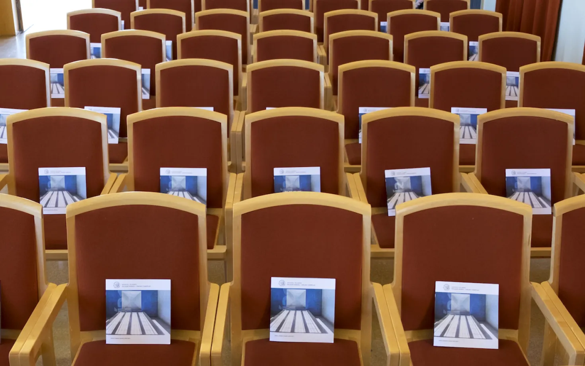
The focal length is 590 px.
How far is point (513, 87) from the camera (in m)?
3.984
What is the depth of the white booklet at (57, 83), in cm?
395.5
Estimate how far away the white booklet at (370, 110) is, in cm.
341.6
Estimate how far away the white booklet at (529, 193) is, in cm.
286.3
